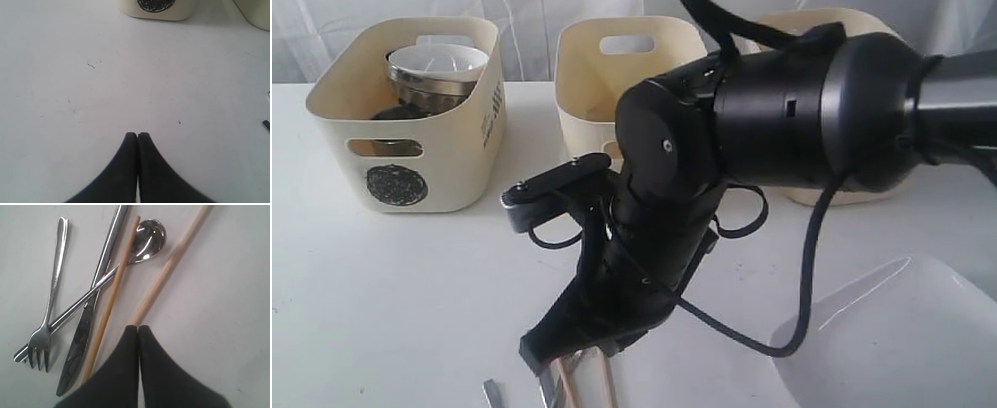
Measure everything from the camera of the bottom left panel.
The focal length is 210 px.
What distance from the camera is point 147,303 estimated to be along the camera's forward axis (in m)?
0.209

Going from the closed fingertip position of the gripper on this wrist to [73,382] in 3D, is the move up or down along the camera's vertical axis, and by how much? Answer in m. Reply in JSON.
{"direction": "down", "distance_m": 0.056}

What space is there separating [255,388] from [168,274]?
142 mm

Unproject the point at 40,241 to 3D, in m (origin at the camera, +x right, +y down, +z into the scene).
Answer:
(-0.096, -0.059, 0.216)

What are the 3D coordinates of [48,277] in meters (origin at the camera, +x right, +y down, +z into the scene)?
(-0.090, -0.023, 0.219)

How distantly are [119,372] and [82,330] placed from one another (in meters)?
0.142

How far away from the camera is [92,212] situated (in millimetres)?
209

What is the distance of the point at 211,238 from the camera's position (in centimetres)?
20.3

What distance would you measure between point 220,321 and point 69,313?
0.152 m

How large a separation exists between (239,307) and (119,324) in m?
0.121

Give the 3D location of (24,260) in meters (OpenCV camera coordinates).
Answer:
(-0.115, -0.040, 0.219)

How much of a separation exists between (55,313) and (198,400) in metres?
0.187

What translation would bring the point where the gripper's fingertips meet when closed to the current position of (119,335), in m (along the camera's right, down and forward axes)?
(-0.014, 0.007, 0.097)

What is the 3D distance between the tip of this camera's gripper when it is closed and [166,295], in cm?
10.1

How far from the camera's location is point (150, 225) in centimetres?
19.9

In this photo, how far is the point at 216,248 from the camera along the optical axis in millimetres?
203

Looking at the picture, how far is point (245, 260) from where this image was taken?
0.201 meters

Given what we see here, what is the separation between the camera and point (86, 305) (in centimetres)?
21.1

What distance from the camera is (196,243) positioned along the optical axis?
0.670 ft

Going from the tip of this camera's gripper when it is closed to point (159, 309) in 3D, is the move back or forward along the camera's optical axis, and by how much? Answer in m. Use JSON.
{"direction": "forward", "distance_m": 0.091}

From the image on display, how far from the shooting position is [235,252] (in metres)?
0.202

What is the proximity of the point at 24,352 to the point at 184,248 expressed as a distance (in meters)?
0.197
